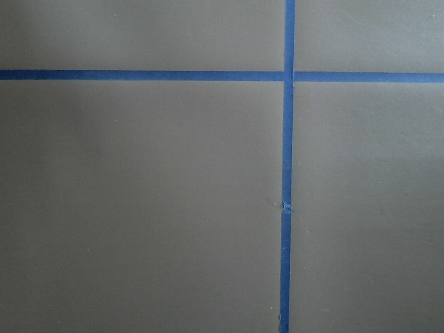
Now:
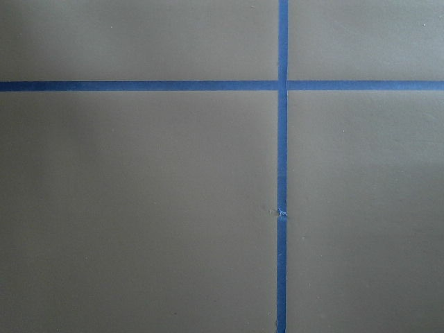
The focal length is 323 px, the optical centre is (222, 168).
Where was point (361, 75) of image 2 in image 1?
[368, 67]
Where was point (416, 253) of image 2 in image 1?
[421, 248]
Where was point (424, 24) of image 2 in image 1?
[432, 16]
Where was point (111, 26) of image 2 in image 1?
[114, 14]
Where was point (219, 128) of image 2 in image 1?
[224, 119]
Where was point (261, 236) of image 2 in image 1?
[265, 230]
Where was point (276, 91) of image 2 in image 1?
[282, 82]
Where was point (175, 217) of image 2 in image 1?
[178, 209]
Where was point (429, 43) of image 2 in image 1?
[437, 35]
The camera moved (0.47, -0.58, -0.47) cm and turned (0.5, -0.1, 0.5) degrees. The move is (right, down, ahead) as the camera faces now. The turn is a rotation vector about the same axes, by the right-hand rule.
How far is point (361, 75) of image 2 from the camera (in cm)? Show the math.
Match in image 1: (368, 67)
Lens distortion: small
Corrected for the turn = (368, 67) rotated by (-0.5, 0.1, -0.5) degrees = (367, 69)
Disparity in x = 367 - 361 = 6 px, too small to triangulate
Depth by eye: about 33.1 cm
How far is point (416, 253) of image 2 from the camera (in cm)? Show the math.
Match in image 1: (421, 248)
Lens distortion: small
Corrected for the turn = (421, 248) rotated by (-0.5, 0.1, -0.5) degrees = (423, 249)
Disparity in x = 423 - 416 = 7 px, too small to triangulate
Depth by eye: about 34.2 cm
